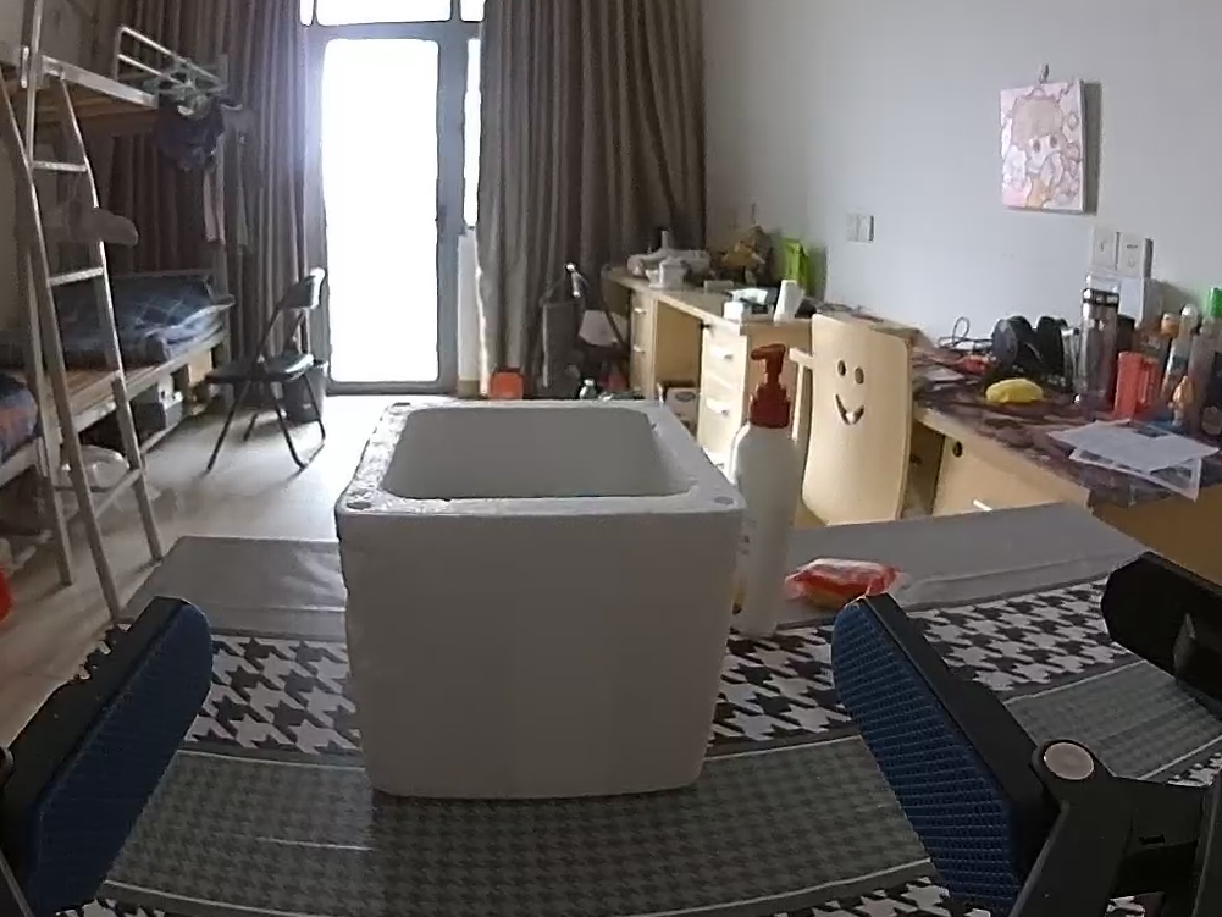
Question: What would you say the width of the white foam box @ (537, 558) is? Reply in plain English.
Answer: The white foam box @ (537, 558) is approximately 6.5 inches in width.

